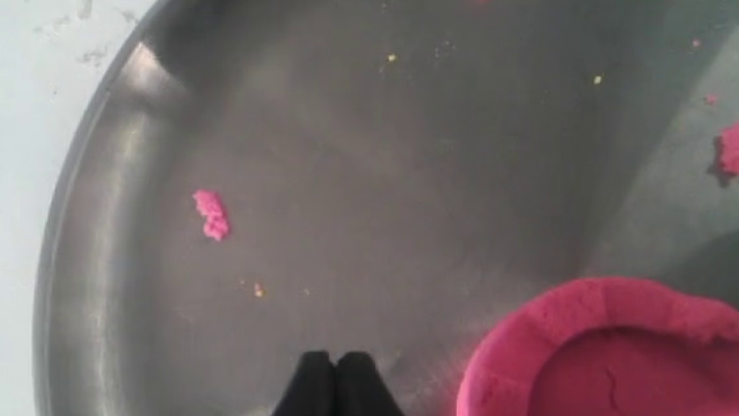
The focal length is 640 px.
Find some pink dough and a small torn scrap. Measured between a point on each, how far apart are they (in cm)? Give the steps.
Pink dough: pixel (737, 135), depth ≈ 17.1 cm
Small torn scrap: pixel (208, 204), depth ≈ 17.7 cm
Offset in the image plane ≈ 14.1 cm
Depth offset = 17.7 − 17.1 = 0.6 cm
Distance = √(offset in the image plane² + depth offset²) = √(14.1² + 0.6²) = 14.1 cm
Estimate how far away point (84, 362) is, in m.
0.162
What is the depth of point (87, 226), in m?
0.170
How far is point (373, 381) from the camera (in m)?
0.102
